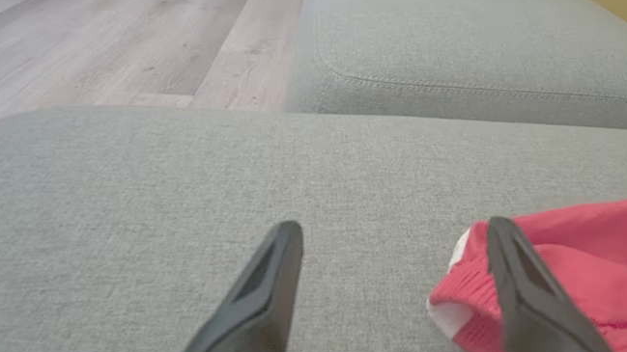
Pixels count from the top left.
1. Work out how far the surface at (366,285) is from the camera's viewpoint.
20.0 cm.
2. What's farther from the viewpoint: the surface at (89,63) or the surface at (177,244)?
The surface at (89,63).
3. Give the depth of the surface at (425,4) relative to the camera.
64.4 cm.
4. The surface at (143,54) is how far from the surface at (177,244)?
132.3 cm.
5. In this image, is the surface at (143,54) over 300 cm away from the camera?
No.
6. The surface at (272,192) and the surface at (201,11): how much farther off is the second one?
152.8 cm.
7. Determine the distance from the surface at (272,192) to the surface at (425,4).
48.9 cm.
